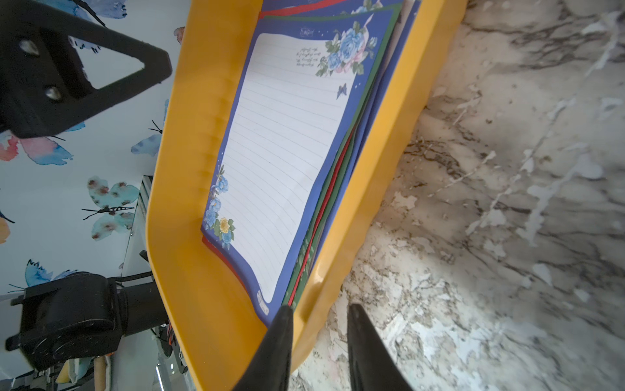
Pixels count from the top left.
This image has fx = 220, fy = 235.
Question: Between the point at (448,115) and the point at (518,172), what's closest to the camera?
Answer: The point at (518,172)

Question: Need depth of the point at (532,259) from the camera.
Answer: Roughly 10.8 cm

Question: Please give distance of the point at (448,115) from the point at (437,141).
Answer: Roughly 1.5 cm

